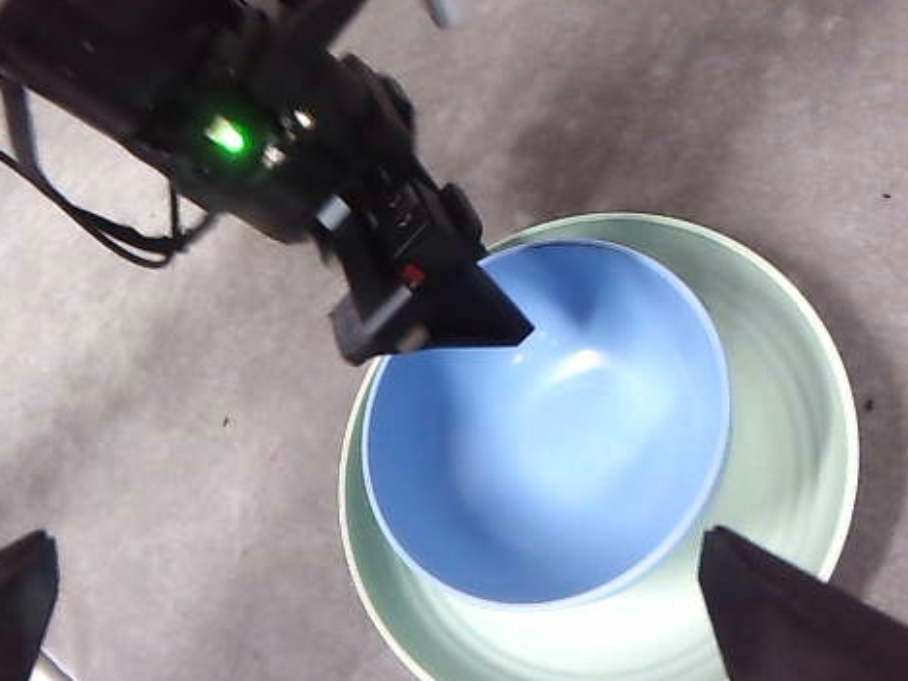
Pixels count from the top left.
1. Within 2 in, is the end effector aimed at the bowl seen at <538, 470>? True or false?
false
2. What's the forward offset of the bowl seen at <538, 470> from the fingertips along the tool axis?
0.204 m
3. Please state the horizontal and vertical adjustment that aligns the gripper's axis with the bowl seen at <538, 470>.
right by 0.063 m / down by 0.100 m
